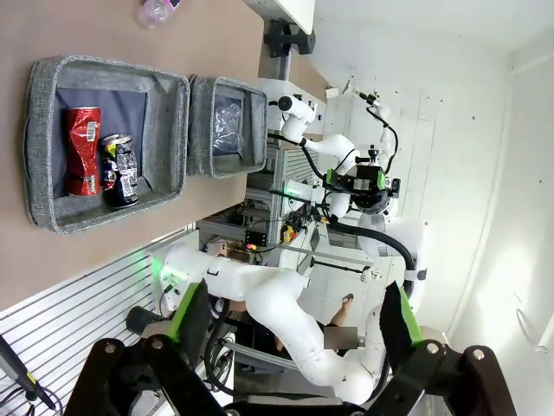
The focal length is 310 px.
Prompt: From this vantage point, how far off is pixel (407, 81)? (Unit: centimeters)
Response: Roughly 309.3 centimeters.

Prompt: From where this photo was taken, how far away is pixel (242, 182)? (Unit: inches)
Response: Roughly 39.0 inches.

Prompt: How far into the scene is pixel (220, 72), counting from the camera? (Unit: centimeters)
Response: Roughly 72.3 centimeters.

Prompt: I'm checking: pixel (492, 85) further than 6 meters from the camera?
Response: No.

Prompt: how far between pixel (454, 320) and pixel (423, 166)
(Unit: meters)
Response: Roughly 2.051 meters.

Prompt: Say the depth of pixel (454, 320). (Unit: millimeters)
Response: Roughly 3531 millimeters.

